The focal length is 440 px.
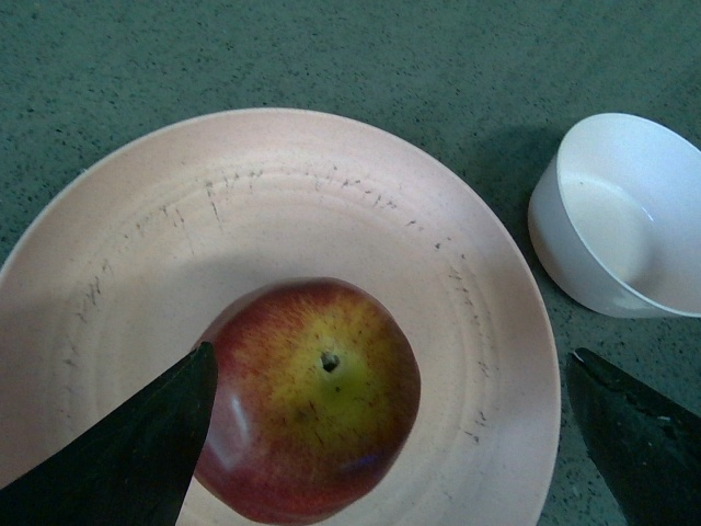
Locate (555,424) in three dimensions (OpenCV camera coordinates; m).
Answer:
(0.083, 0.062, 0.175)

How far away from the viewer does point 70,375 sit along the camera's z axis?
167 mm

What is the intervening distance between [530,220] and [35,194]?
0.250 metres

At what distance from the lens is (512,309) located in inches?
8.07

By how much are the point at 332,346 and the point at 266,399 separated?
0.023m

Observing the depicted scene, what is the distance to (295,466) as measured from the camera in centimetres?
10.9

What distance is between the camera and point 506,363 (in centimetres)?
20.1

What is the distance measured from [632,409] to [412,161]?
0.164 metres

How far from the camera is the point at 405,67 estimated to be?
0.952 feet

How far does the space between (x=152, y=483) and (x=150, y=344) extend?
116mm

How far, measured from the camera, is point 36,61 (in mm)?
227

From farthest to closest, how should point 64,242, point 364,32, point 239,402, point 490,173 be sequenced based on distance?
1. point 364,32
2. point 490,173
3. point 64,242
4. point 239,402

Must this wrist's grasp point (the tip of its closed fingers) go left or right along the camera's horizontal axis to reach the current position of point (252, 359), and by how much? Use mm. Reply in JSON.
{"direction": "left", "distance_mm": 35}

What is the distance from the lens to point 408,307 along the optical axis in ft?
0.698

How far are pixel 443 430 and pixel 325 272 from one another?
89mm

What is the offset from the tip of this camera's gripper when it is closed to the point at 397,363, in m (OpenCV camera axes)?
(0.005, 0.007, 0.029)

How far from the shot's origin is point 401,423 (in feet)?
0.404

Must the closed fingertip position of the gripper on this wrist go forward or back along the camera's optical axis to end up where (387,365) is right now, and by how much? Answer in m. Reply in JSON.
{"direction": "forward", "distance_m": 0.026}

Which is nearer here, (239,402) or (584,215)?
(239,402)

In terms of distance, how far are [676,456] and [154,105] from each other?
0.834 ft

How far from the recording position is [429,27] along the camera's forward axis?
0.314 meters

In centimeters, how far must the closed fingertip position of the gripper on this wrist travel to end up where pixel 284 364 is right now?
3.0

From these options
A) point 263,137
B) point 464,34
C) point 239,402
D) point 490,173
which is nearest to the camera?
point 239,402

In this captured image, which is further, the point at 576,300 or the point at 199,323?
the point at 576,300

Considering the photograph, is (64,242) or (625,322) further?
(625,322)

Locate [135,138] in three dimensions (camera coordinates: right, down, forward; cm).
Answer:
(-10.9, -6.7, 22.1)

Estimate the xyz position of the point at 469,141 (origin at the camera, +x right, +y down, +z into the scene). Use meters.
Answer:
(0.075, -0.080, 0.274)
